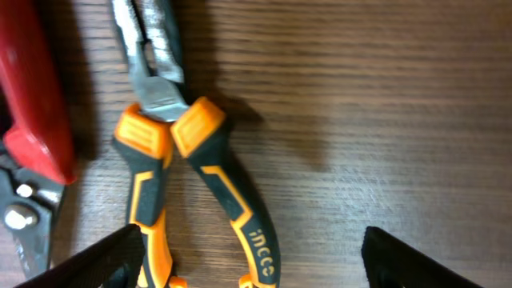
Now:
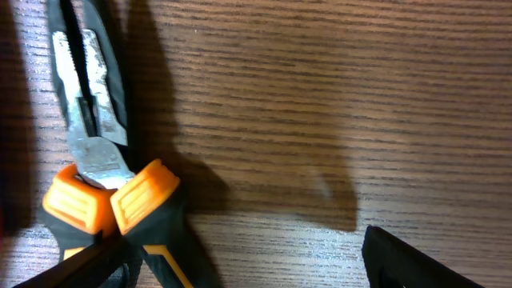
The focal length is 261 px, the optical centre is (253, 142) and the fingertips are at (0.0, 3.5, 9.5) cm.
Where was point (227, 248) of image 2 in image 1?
[259, 174]
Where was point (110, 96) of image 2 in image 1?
[168, 39]
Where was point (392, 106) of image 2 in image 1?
[414, 32]
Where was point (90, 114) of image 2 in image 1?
[149, 57]
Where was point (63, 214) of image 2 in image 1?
[133, 143]
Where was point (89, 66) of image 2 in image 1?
[145, 12]
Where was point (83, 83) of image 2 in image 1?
[141, 28]
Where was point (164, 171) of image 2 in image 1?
[211, 105]
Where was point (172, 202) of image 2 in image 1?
[221, 130]
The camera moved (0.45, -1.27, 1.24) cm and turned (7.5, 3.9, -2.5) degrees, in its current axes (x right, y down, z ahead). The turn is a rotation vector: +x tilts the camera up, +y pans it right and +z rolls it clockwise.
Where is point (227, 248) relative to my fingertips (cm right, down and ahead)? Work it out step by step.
Match in image 1: (259, 174)
Lens distortion: small
Corrected for the turn = (259, 174) rotated by (-7.5, -3.9, 2.5) degrees = (239, 209)
Shift in y = 209 - 248 = -39 px
Pixels from centre = 209 - 142 = 67 px
Depth = (focal length * move down - pixels from centre * move ahead) / shift = (261 * (-1.27) - 67 * 1.24) / (-39) = (-331.47 - 83.08) / (-39) = -414.55 / (-39) = 10.6 cm
Right of the camera = (x - centre x) * depth / focal length = (227 - 253) * 10.6 / 261 = -1.1 cm
Down from the camera = (y - centre y) * depth / focal length = (248 - 142) * 10.6 / 261 = 4.3 cm
Offset = (right, down, depth) - fingertips = (-1.1, 4.3, 10.6) - (0.0, 3.5, 9.5) = (-1.1, 0.8, 1.1) cm
Between the fingers? maybe
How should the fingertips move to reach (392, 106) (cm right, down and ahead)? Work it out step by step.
Match in image 1: (414, 32)
Lens distortion: small
Corrected for the turn = (414, 32) rotated by (-7.5, -3.9, 2.5) degrees = (388, 80)
Shift in y = 80 - 106 = -26 px
Pixels from centre = 80 - 142 = -62 px
Depth = (focal length * move down - pixels from centre * move ahead) / shift = (261 * (-1.27) - (-62) * 1.24) / (-26) = (-331.47 - (-76.88)) / (-26) = -254.59 / (-26) = 9.8 cm
Right of the camera = (x - centre x) * depth / focal length = (392 - 253) * 9.8 / 261 = 5.2 cm
Down from the camera = (y - centre y) * depth / focal length = (106 - 142) * 9.8 / 261 = -1.4 cm
Offset = (right, down, depth) - fingertips = (5.2, -1.4, 9.8) - (0.0, 3.5, 9.5) = (5.2, -4.9, 0.3) cm
Between the fingers? no
